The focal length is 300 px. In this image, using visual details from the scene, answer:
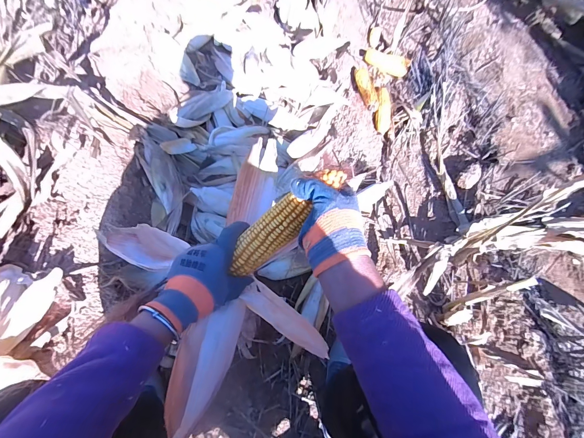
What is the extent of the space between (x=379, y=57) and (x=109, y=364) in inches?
47.28

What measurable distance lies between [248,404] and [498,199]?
0.850 meters

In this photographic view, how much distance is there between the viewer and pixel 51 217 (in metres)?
0.806

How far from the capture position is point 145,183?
0.835m

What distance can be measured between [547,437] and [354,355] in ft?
2.170

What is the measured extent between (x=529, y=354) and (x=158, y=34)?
141.5 centimetres

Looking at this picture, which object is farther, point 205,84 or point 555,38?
point 555,38

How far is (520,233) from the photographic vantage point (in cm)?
76.8

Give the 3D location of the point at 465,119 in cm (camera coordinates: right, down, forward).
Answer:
(54.2, -31.2, 92.9)

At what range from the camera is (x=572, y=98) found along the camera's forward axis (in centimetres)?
101.1

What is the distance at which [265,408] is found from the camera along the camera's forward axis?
0.687 meters

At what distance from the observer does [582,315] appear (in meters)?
0.711

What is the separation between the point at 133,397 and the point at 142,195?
0.634 meters

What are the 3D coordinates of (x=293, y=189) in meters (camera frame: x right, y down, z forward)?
(0.002, -0.037, 0.367)

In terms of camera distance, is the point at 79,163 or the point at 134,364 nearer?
the point at 134,364

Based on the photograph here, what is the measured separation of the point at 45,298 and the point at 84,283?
0.246ft

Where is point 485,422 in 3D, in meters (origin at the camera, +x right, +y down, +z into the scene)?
(0.171, 0.179, 0.263)

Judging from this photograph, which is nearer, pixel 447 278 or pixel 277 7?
pixel 447 278

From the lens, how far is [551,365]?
2.209ft

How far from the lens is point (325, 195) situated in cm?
33.2

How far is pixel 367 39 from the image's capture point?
1146 millimetres

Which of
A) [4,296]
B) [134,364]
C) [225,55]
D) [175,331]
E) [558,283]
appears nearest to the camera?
[134,364]

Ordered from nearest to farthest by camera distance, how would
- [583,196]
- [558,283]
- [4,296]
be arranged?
[4,296]
[558,283]
[583,196]
